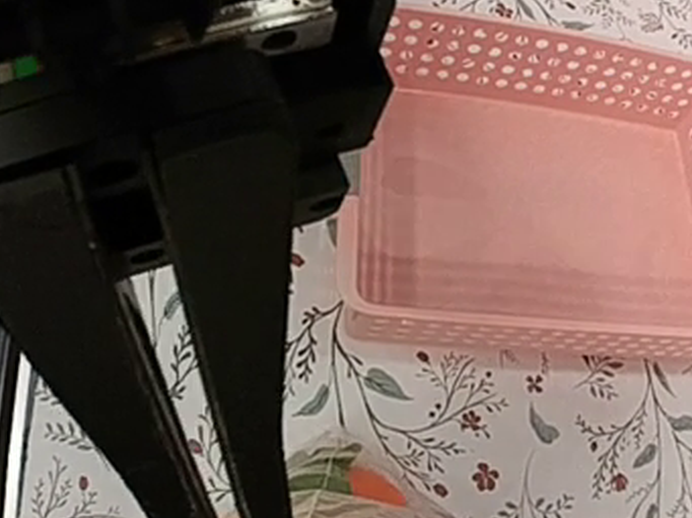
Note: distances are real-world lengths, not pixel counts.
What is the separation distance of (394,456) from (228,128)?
0.340 m

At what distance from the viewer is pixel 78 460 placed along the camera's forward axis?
37.3 centimetres

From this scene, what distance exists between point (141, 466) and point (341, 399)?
32.4 cm

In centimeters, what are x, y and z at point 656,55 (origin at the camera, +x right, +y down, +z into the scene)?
(22.2, -14.2, 44.3)

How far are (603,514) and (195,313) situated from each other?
0.392m

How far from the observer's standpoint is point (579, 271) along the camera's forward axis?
18.07 inches

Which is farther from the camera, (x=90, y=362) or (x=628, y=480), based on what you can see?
(x=628, y=480)

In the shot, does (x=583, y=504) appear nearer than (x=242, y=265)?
No

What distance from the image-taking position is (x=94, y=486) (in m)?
0.369

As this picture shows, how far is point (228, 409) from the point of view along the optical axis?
0.306 feet

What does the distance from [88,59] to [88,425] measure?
0.166 feet

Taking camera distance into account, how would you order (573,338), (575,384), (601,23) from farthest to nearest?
(601,23) > (575,384) > (573,338)

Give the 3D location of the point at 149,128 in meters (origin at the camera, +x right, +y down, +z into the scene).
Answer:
(-0.026, -0.017, 0.088)

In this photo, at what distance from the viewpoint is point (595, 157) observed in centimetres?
49.6

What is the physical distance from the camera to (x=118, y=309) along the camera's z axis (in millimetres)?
88

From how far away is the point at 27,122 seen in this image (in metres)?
0.086

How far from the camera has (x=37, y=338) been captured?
8.5 centimetres

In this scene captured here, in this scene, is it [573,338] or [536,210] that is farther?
[536,210]

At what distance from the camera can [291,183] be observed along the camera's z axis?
0.308 ft

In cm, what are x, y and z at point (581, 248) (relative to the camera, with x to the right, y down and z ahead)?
(16.5, -0.7, 46.6)

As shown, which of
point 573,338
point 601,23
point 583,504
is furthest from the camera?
point 601,23

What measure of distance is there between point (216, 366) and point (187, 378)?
32.0 centimetres

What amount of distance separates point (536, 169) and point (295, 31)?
40.7cm
